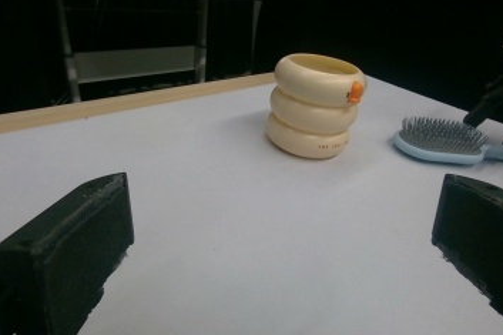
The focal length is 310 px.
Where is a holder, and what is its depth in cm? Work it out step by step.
Location: (312, 101)
Endpoints: (269, 99), (356, 114)
Span in the image = √((356 − 269)² + (114 − 99)²) = 88 px
Actual span ≈ 9.8 cm
Distance = focal length × actual span ÷ span in the image = 310 × 9.8 ÷ 88 = 34.5 cm
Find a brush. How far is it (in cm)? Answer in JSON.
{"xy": [442, 140], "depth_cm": 40.9}
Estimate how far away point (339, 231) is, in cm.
26.7
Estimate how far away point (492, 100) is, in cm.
42.9
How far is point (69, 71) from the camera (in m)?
1.407
